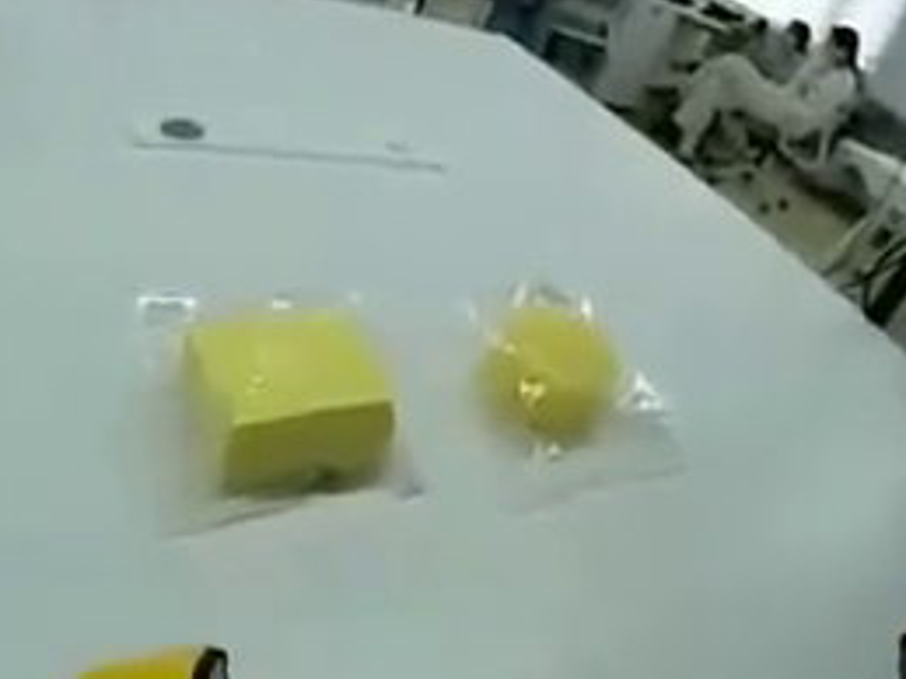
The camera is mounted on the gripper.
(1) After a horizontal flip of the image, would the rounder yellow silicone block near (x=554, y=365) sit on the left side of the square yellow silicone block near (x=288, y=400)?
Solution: Yes.
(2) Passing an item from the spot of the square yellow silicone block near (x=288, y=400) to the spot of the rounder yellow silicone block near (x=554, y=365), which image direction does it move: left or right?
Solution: Right.
